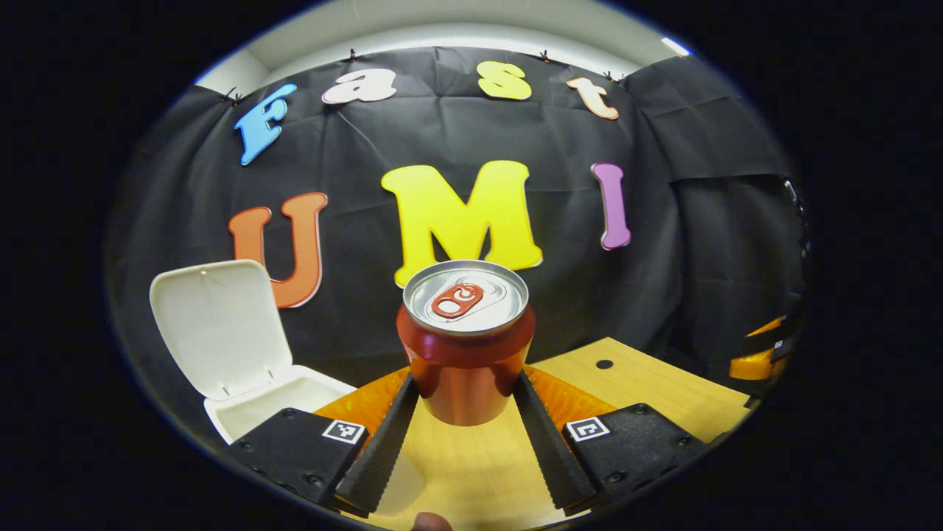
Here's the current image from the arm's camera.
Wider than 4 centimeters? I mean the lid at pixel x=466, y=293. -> yep
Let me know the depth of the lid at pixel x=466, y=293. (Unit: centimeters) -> Approximately 9.8 centimeters.
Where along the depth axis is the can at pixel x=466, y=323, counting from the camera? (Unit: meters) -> About 0.085 meters from the camera.
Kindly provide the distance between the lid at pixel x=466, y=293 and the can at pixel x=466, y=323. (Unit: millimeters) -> Straight line: 17 millimeters.
